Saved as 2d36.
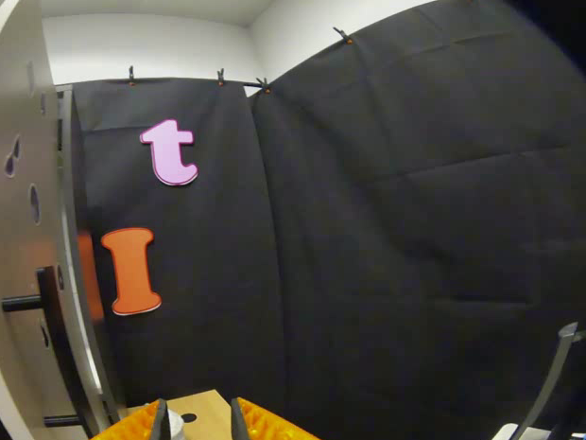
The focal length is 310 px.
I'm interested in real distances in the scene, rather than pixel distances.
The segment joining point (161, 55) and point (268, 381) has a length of 63.4 centimetres.
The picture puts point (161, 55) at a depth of 45.6 centimetres.
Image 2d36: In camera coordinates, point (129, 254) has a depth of 25.5 centimetres.
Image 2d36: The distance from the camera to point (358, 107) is 28.1 centimetres.
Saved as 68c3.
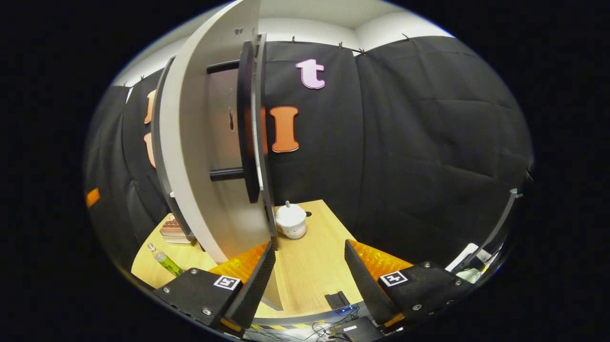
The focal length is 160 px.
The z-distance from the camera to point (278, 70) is 51.3 centimetres.
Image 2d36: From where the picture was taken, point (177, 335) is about 27.0 centimetres away.
